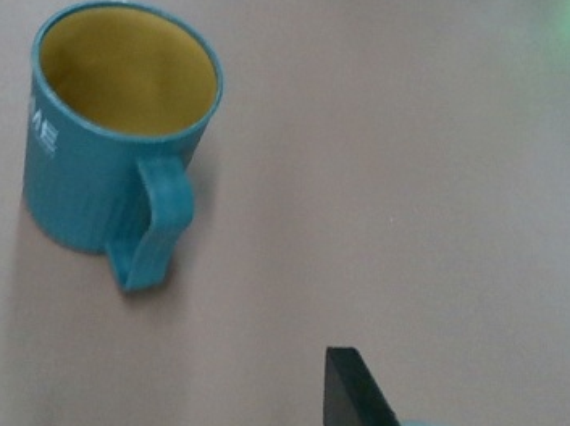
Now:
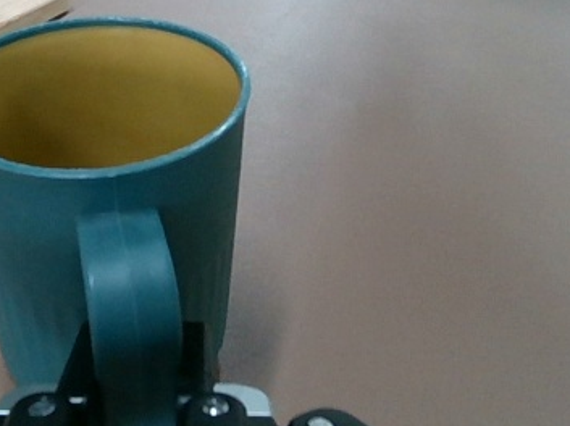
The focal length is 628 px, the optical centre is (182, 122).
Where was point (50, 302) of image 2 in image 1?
[96, 185]
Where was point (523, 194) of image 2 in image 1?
[357, 51]
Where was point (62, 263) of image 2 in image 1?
[107, 168]
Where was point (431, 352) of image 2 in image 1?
[288, 172]
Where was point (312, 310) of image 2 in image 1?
[218, 150]
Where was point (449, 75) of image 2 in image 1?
out of view
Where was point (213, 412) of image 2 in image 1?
on the gripper
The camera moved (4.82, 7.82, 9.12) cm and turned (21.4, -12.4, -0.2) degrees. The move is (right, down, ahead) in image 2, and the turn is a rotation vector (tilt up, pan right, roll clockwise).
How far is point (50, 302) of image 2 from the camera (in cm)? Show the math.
Same point in image 1: (96, 185)
Lens distortion: small
With the camera's turn undone = (96, 185) rotated by (-21.4, 12.4, 0.2) degrees = (232, 443)
Parallax in x = 232 − 50 = 182 px
Pixels from centre = 232 − 182 = 50 px
Depth = (focal length × move right − pixels from centre × move ahead) ÷ parallax = (628 × 4.82 − 50 × 9.12) ÷ 182 = (3026.96 − 456) ÷ 182 = 2570.96 ÷ 182 = 14.1 cm
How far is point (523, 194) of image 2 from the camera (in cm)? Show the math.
Same point in image 1: (357, 51)
Lens distortion: small
With the camera's turn undone = (357, 51) rotated by (-21.4, 12.4, 0.2) degrees = (525, 296)
Parallax in y = 296 − 194 = 102 px
Pixels from centre = 296 − 122 = 174 px
Depth = (focal length × move down − pixels from centre × move ahead) ÷ parallax = (628 × 7.82 − 174 × 9.12) ÷ 102 = (4910.96 − 1586.88) ÷ 102 = 3324.08 ÷ 102 = 32.6 cm
